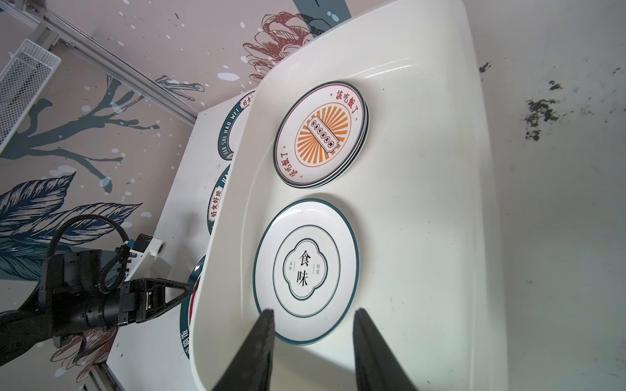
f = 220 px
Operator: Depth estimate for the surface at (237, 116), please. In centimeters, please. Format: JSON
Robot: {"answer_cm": 58.7}
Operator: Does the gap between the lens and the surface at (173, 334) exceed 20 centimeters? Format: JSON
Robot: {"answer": true}
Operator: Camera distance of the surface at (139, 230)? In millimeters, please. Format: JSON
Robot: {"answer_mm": 684}
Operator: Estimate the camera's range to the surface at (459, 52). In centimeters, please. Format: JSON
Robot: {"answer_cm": 21.2}
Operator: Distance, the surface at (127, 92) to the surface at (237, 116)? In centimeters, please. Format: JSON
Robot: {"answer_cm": 37.5}
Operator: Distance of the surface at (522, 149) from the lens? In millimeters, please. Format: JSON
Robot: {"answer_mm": 229}
